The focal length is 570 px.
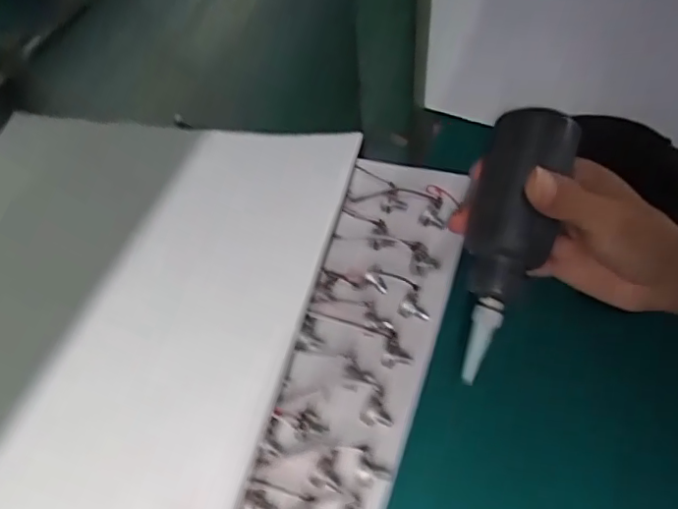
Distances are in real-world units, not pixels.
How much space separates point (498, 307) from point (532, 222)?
1.89 inches

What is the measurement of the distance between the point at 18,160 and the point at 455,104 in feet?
2.106

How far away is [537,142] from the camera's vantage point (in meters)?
0.313

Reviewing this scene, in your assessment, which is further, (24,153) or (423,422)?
(24,153)

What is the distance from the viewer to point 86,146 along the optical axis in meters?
0.547

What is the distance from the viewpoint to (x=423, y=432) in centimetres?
40.0

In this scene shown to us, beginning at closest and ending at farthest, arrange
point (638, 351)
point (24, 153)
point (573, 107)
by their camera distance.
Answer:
point (638, 351) < point (24, 153) < point (573, 107)

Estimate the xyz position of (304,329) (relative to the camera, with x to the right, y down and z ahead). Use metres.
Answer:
(-0.024, 0.052, 0.396)

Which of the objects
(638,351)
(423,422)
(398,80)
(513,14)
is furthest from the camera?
(513,14)

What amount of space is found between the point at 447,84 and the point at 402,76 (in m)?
0.452

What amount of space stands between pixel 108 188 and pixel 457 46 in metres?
0.526

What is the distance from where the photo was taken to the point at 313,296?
1.347 ft

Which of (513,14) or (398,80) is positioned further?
(513,14)

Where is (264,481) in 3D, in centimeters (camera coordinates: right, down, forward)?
(-4.5, 13.7, 34.2)

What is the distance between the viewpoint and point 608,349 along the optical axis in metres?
0.364

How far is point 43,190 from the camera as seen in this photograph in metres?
0.572

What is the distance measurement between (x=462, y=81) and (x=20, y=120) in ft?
2.023

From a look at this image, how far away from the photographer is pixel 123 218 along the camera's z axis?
0.589m

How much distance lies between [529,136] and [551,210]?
50 millimetres

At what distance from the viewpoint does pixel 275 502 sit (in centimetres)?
33.8

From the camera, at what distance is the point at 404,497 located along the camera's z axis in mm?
404

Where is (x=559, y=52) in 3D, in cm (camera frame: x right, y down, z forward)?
(31.1, -28.5, 80.3)

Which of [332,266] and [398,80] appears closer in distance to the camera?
[332,266]
